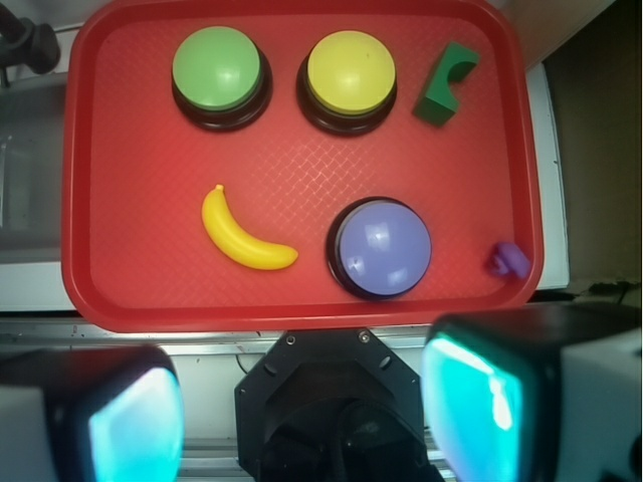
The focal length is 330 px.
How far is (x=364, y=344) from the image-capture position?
0.263 metres

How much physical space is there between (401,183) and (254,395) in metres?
0.212

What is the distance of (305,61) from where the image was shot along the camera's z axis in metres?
0.261

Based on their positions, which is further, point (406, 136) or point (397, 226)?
point (406, 136)

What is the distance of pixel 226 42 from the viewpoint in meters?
0.252

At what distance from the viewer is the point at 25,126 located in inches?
10.98

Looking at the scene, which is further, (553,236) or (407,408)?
(553,236)

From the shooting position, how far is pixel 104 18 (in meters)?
0.270

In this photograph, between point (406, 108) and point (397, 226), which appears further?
point (406, 108)

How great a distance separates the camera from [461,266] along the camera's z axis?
28.5 centimetres

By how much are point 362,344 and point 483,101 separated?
0.243 m

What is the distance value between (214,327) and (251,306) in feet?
0.112

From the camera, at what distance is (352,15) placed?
0.950ft

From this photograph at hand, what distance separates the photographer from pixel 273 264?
26.5cm

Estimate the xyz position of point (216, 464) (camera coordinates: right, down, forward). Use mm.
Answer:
(-76, 186, 272)

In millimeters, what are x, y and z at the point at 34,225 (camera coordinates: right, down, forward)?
(-239, -18, 276)

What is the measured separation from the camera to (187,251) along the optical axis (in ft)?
0.911

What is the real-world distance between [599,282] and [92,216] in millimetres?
442

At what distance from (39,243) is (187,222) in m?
0.135

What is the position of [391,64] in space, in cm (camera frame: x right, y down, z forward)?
(6.8, -14.2, 25.4)

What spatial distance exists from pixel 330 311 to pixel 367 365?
5.1cm
